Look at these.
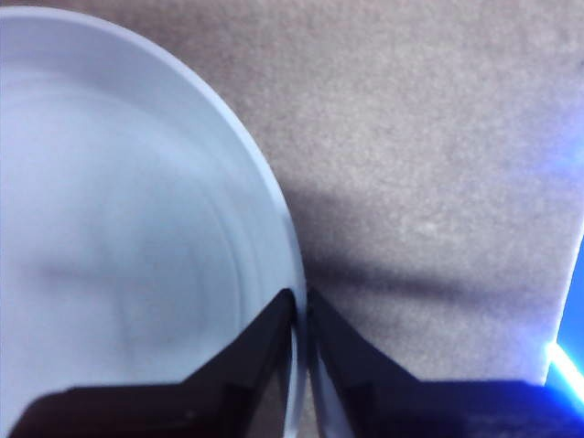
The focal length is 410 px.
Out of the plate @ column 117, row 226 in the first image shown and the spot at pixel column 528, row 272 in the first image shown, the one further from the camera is the plate @ column 117, row 226 in the first image shown.
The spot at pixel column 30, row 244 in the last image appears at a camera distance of 15.7 centimetres.
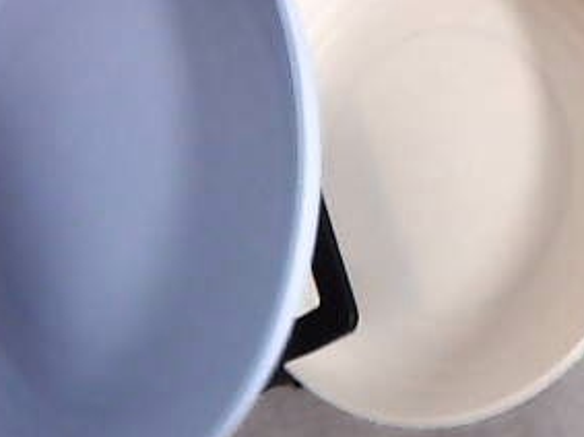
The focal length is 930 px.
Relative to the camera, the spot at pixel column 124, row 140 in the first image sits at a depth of 15.2 centimetres.
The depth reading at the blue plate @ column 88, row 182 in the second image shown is 29.9 centimetres.
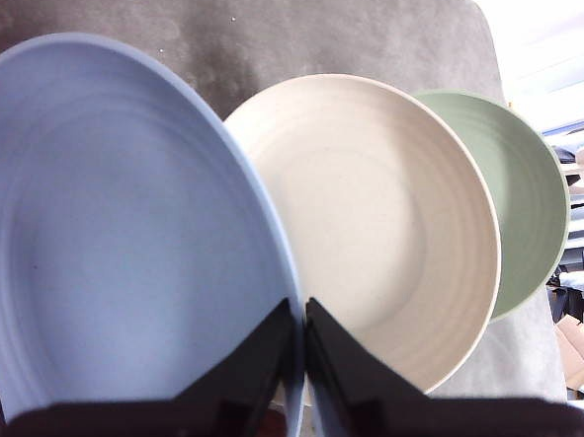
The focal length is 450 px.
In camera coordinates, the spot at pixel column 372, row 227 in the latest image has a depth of 27.6 centimetres.
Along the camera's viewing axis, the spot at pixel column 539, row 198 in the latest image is 33.3 centimetres out.
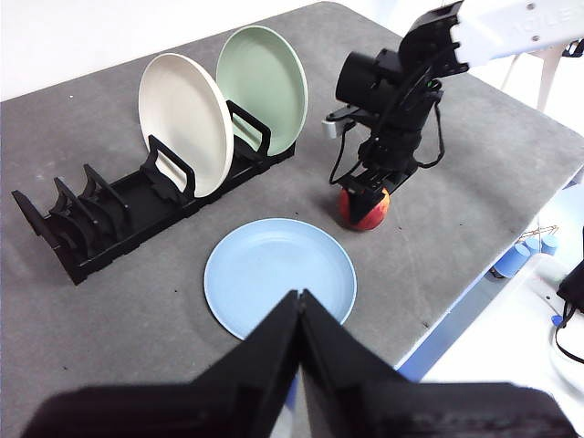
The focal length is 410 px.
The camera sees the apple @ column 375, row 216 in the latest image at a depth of 60.8 centimetres.
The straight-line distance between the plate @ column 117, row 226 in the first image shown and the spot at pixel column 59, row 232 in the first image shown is 2.2 centimetres.
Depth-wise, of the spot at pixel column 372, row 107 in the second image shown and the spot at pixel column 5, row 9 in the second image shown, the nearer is the spot at pixel column 5, row 9 in the second image shown.
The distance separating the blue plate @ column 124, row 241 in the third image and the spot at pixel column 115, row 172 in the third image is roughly 2.7 centimetres.
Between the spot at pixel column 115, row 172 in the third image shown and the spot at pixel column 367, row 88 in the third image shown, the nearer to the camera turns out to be the spot at pixel column 115, row 172 in the third image shown.
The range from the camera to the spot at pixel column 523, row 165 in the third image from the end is 36.4 centimetres.
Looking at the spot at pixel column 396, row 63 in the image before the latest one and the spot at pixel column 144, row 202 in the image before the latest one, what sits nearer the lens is the spot at pixel column 144, row 202 in the image before the latest one.
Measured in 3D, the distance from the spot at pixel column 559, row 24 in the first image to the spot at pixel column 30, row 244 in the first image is 19.3 centimetres.
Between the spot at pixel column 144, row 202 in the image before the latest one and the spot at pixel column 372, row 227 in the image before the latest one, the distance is 15.2 centimetres.
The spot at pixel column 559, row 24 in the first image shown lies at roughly 12.3 centimetres from the camera.
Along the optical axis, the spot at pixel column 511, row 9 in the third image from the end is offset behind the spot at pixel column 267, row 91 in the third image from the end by 11.3 centimetres.
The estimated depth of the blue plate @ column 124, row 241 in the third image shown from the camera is 17.2 centimetres.
